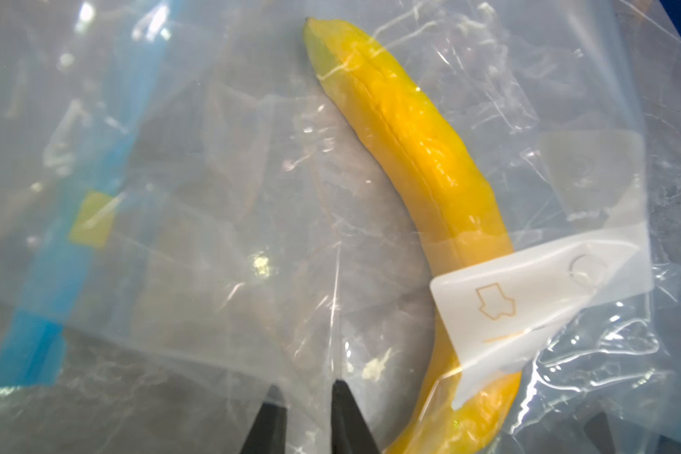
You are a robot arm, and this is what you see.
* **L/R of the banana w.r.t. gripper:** right
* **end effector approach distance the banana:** 7 cm
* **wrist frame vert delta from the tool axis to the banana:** up: 6 cm
